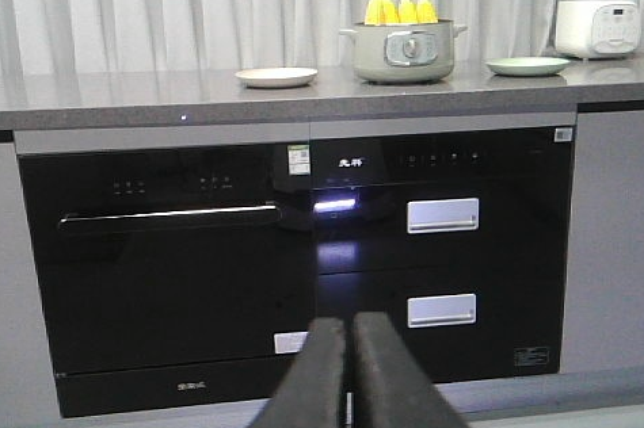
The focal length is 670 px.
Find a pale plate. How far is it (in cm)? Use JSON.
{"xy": [275, 77], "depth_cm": 150.2}
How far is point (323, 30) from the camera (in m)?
1.974
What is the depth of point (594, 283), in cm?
160.6
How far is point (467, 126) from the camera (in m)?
1.455
